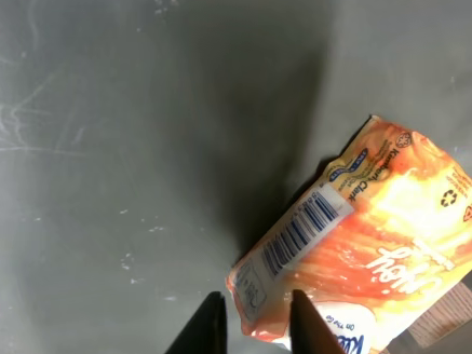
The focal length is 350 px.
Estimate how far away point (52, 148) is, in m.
0.08
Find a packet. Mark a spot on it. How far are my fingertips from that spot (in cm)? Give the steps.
Where the fingertips would meet: pixel (255, 309), depth ≈ 9.5 cm
Packet: pixel (393, 226), depth ≈ 8.8 cm
Forward = object depth - fingertip depth = 8.8 - 9.5 = -0.7 cm
Right of the fingertips ≈ 3.5 cm
Down from the fingertips ≈ -2.4 cm
Distance = √(forward² + right² + down²) = √((-0.7)² + 3.5² + (-2.4)²) = 4.3 cm
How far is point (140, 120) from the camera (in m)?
0.09
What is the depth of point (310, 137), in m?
0.10
